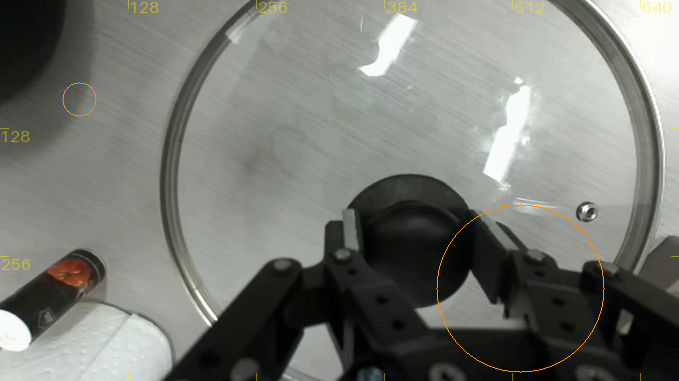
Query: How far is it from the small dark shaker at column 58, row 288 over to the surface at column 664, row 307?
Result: Around 0.408 m, point to point.
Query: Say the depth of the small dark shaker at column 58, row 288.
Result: Around 0.337 m.
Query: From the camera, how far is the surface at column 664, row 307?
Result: 0.102 m, roughly.
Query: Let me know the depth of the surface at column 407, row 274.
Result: 0.153 m from the camera.
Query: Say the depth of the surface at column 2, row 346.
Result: Roughly 0.315 m.
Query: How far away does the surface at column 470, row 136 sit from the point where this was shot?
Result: Close to 0.296 m.
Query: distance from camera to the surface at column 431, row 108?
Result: Roughly 0.291 m from the viewpoint.
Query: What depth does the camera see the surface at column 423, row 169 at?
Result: 0.310 m from the camera.
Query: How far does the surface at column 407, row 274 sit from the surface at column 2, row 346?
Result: Roughly 0.354 m.
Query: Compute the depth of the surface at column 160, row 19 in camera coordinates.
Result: I'd say 0.292 m.
